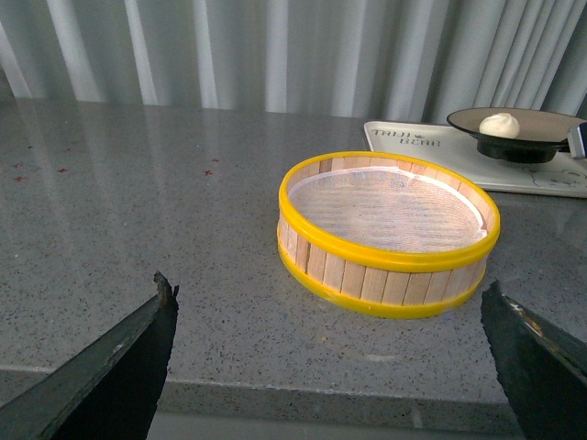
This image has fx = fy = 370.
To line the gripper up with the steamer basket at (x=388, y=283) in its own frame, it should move 6.8cm to the right and 11.9cm down.
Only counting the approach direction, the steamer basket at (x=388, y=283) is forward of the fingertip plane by 15.5cm.
